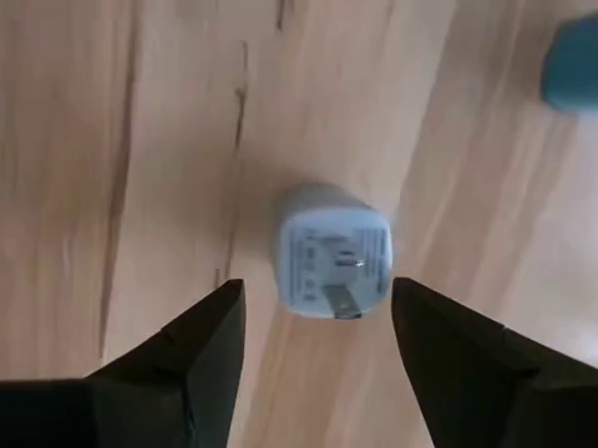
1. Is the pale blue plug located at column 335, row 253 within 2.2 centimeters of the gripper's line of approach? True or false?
true
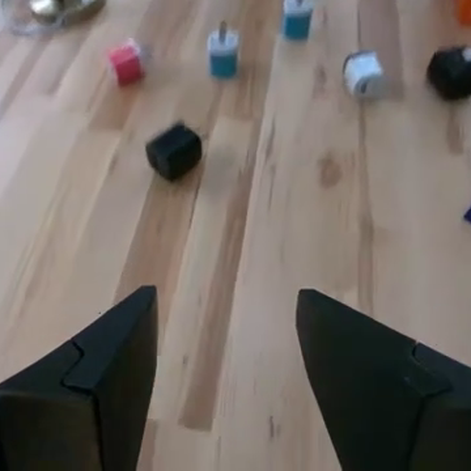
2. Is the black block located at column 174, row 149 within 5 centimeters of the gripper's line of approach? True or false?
true
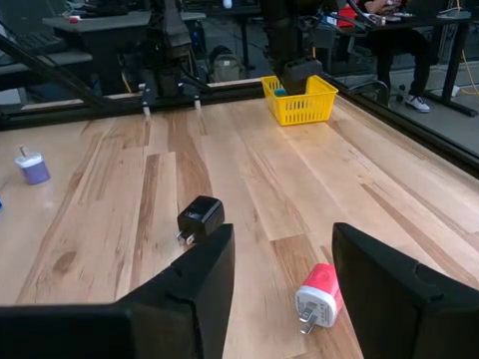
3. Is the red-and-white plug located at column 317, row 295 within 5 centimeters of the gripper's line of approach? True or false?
false
